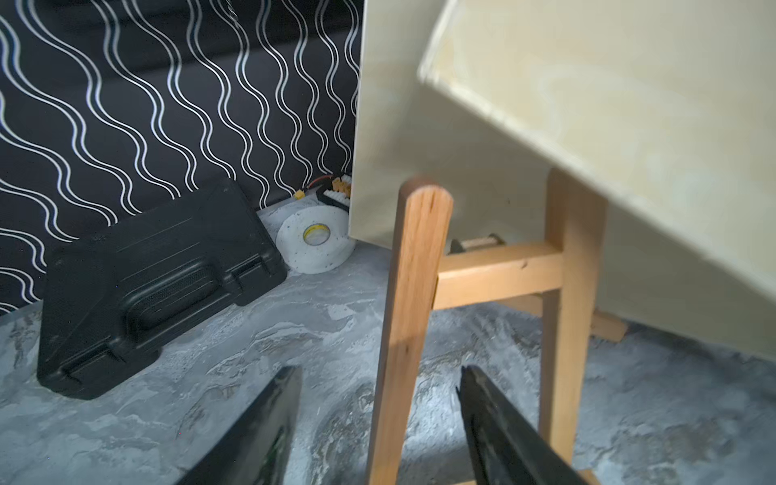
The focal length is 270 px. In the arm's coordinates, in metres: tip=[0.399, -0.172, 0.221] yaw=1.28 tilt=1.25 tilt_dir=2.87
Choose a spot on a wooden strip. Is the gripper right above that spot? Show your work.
Wooden strip: at (502, 271)
Where the gripper would land: (385, 405)
Offset right in the picture ≈ 0.047 m
Offset up in the picture ≈ 0.032 m
Picture right, in the arm's axes = (cos(yaw), sin(yaw)) = (cos(1.28), sin(1.28)) = (0.287, 0.958)
Picture up, in the arm's axes = (-sin(yaw), cos(yaw)) = (-0.958, 0.287)
Move = offset right · picture right + offset up · picture up = 0.047 · (0.287, 0.958) + 0.032 · (-0.958, 0.287) = (-0.017, 0.054) m
Goal = tip + move = (0.399, -0.172) + (-0.017, 0.054) = (0.382, -0.118) m
Distance to move = √((-0.017)² + 0.054²) = 0.057 m
Lined up (within 0.02 m)? 0.057 ≥ 0.02, so no
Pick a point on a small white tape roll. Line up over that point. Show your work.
Small white tape roll: at (316, 255)
Where the gripper would land: (385, 405)
Offset right in the picture ≈ -0.103 m
Offset up in the picture ≈ 0.216 m
Picture right, in the arm's axes = (cos(yaw), sin(yaw)) = (cos(1.28), sin(1.28)) = (0.287, 0.958)
Picture up, in the arm's axes = (-sin(yaw), cos(yaw)) = (-0.958, 0.287)
Move = offset right · picture right + offset up · picture up = -0.103 · (0.287, 0.958) + 0.216 · (-0.958, 0.287) = (-0.236, -0.037) m
Goal = tip + move = (0.399, -0.172) + (-0.236, -0.037) = (0.163, -0.209) m
Distance to move = √((-0.236)² + (-0.037)²) = 0.239 m
Lined up before the move (within 0.02 m)? 0.239 ≥ 0.02, so no
